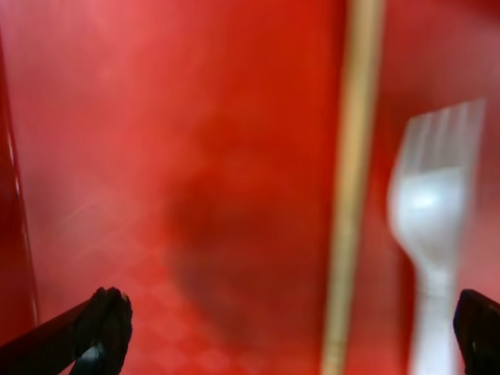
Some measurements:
> If this photo were printed on thin paper and viewed through the back against a light, would the chopsticks at x=356, y=156 appear to the right or left of the fork at x=433, y=208?
1. left
2. right
2.
> If a person described the fork at x=433, y=208 as being to the left of the chopsticks at x=356, y=156 here, did they get it right?
1. no
2. yes
1.
